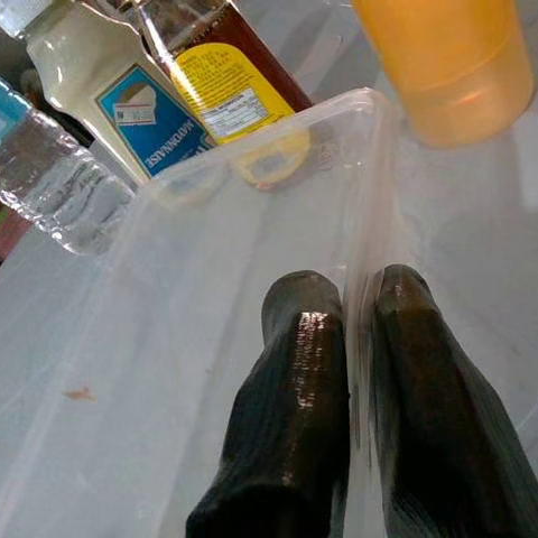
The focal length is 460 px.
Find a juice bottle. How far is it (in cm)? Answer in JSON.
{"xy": [453, 55], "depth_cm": 15.4}
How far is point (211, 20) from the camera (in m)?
0.18
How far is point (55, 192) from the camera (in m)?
0.28
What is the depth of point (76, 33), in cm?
21.4
